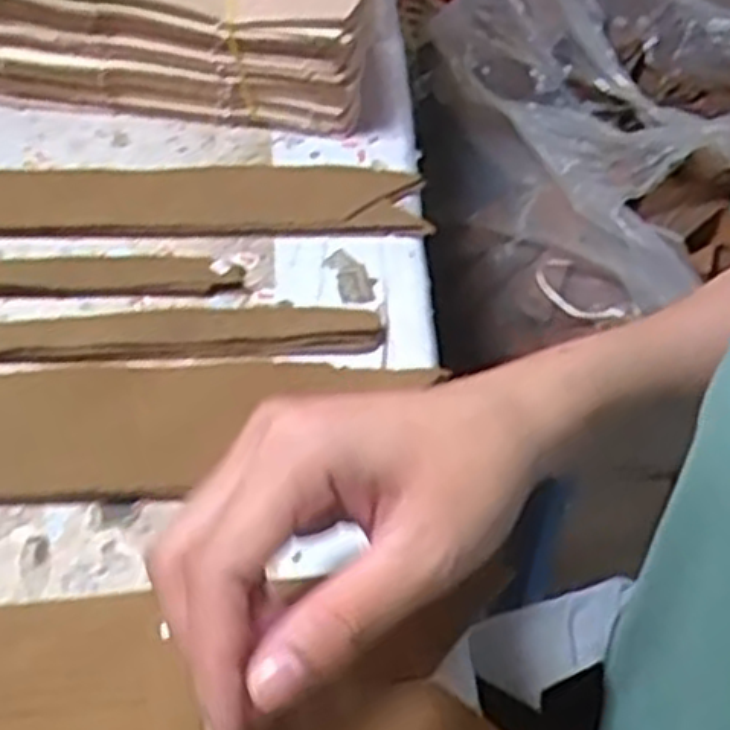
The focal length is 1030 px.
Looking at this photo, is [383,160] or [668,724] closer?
[668,724]

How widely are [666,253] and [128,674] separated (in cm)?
44.1

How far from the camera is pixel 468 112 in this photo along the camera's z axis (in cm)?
72.6

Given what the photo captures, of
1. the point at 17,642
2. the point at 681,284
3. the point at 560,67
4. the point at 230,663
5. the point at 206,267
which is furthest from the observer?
the point at 560,67

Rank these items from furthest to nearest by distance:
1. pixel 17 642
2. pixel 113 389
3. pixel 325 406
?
1. pixel 113 389
2. pixel 17 642
3. pixel 325 406

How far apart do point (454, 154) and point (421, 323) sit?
0.33m

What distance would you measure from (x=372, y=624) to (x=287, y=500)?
3.7 cm

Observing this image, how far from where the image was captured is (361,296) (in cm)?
43.5

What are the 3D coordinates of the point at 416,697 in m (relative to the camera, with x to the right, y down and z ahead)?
(0.016, 0.101, 0.324)

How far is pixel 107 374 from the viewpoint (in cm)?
39.6

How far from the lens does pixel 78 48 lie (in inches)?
19.01

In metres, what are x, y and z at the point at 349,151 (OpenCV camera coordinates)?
(-0.007, -0.103, 0.493)

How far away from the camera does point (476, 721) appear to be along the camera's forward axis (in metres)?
0.32

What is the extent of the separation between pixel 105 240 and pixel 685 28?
1.868ft

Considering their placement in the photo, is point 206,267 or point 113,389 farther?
point 206,267

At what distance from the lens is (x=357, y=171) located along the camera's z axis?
475mm

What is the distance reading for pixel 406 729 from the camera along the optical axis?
31.7 centimetres

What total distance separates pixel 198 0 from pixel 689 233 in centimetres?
41.5

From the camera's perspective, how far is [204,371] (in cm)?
39.9

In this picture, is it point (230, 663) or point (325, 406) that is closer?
point (230, 663)

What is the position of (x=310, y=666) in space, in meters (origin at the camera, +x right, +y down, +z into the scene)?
(-0.014, 0.073, 0.256)

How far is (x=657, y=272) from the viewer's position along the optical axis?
2.087 ft

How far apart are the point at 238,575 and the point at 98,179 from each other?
26.8 cm
